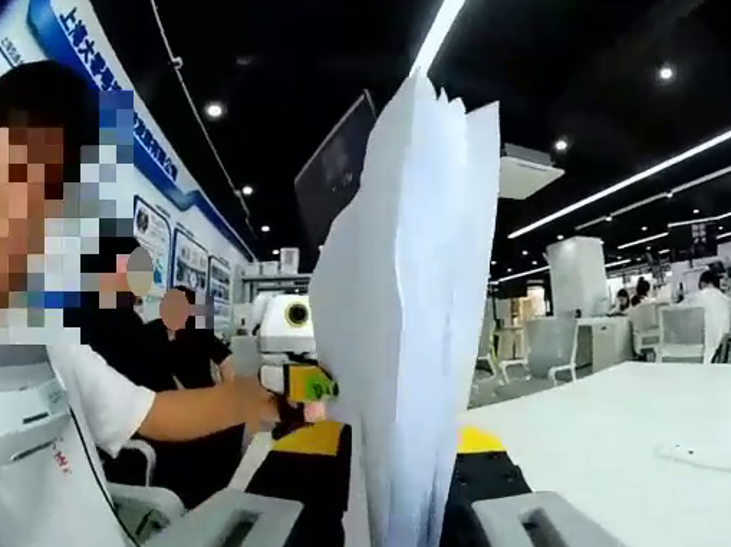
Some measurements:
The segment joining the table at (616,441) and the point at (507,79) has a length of 2.79 metres.
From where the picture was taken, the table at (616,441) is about 0.29 metres away.
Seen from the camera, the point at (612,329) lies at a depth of 2.50 metres.
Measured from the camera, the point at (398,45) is 1.85 metres away.
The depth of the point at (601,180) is 3.35 metres.
